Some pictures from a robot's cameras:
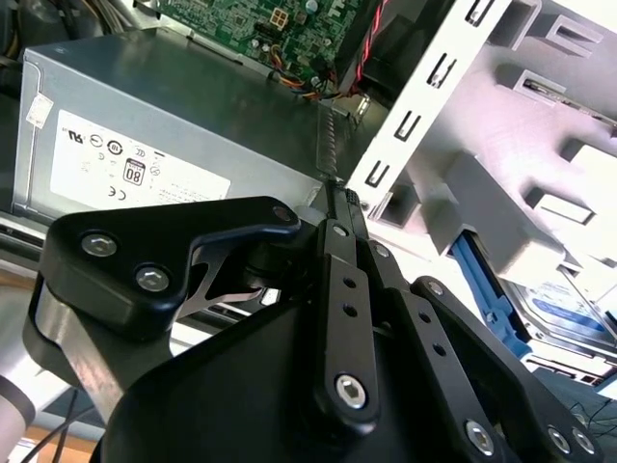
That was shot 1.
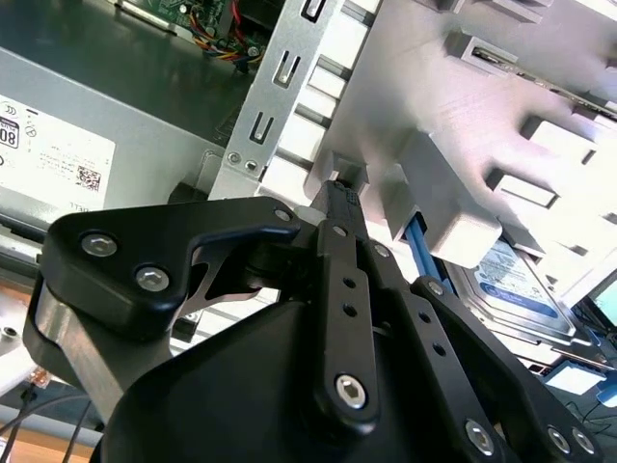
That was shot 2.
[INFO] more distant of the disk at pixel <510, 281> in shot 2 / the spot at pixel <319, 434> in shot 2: The disk at pixel <510, 281> in shot 2.
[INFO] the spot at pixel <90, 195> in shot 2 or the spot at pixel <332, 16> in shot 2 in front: The spot at pixel <332, 16> in shot 2.
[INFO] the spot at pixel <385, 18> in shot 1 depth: 13.7 cm.
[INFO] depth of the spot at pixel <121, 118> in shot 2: 15.2 cm.
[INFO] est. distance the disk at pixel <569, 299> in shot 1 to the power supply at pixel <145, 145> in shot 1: 30.1 cm.
